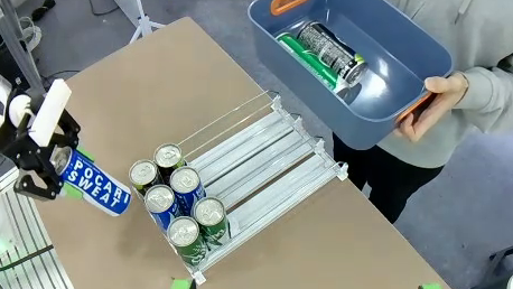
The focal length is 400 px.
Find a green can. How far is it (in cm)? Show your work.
Pixel: (184, 235)
Endpoints: (176, 249), (200, 232)
Apparent size = √((200 - 176)² + (249 - 232)²) = 29 px
Physical size ≈ 4.8 cm
Distance from the camera = focal length · physical size / apparent size = 400 · 4.8 / 29 = 66.2 cm
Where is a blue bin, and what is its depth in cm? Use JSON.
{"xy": [401, 54], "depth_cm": 63.5}
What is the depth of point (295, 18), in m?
0.68
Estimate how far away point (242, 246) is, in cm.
76.6
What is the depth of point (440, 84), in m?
0.52
